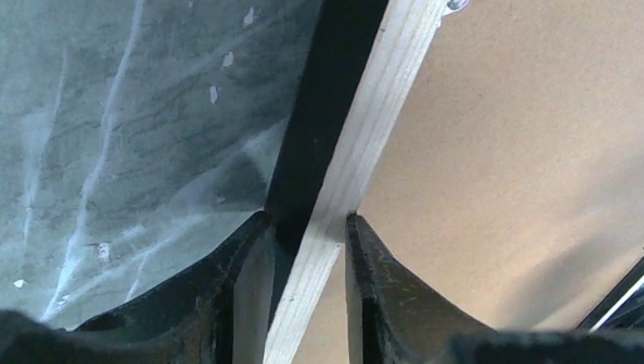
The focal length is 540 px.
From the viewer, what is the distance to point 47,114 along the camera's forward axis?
10.5 cm

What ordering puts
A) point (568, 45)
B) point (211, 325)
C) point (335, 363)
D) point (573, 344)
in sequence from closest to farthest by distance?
point (573, 344) → point (211, 325) → point (568, 45) → point (335, 363)

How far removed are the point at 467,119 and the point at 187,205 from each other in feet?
0.282

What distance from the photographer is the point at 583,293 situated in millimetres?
385

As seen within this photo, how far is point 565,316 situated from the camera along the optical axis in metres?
0.416

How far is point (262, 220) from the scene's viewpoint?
0.134m

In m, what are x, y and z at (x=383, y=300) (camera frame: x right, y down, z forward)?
(0.010, 0.019, 0.086)

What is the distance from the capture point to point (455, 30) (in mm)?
135

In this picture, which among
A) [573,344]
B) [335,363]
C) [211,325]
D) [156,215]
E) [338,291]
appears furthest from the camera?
[335,363]

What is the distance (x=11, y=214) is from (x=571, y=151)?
0.624ft

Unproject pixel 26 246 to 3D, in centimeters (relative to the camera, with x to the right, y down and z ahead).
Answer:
(-6.8, 1.5, 12.6)

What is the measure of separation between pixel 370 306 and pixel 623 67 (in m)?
0.149

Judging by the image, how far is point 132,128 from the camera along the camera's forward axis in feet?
0.385

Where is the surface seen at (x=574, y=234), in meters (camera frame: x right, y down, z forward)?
(0.134, 0.027, 0.285)

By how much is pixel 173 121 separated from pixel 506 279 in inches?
8.58

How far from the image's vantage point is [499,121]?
0.172 m

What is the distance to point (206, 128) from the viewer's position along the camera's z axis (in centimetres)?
12.7

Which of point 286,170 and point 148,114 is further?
point 286,170

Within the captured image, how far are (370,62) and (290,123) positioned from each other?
0.109 ft

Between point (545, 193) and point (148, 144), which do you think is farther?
point (545, 193)

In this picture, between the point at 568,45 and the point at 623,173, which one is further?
the point at 623,173

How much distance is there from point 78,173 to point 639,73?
7.38 inches

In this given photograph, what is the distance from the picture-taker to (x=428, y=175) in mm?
176
